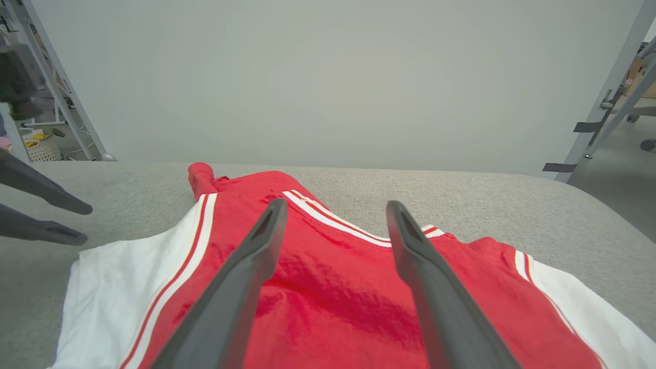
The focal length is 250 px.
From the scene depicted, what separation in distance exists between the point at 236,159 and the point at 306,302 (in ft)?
1.76

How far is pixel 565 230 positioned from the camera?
0.26m

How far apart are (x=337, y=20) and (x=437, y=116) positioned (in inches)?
10.39

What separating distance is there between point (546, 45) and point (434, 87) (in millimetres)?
188

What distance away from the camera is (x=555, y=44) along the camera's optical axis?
0.41m

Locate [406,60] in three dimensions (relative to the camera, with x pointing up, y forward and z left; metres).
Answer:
(0.227, 0.461, -0.146)

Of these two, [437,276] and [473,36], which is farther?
[473,36]

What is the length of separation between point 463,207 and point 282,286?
224 millimetres

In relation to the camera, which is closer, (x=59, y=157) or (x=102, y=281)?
(x=102, y=281)

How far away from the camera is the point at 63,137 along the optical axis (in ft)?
4.28

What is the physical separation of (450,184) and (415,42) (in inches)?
10.67

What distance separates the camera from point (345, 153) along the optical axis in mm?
586

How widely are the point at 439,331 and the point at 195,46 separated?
2.057 ft

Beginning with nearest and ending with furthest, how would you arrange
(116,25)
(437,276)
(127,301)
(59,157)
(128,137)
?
(437,276) → (127,301) → (116,25) → (128,137) → (59,157)

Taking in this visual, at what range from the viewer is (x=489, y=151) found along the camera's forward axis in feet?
1.73

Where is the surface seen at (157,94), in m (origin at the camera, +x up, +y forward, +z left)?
(0.210, 0.587, 0.400)

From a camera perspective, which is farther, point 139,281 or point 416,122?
point 416,122

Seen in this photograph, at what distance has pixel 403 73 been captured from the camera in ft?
1.55

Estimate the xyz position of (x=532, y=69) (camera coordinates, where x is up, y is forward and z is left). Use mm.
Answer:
(203, 435, -365)

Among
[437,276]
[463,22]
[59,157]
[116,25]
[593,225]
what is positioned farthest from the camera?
[59,157]

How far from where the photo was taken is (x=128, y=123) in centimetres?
65.0

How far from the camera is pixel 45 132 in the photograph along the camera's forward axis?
3.837ft

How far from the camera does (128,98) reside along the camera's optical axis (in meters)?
0.61
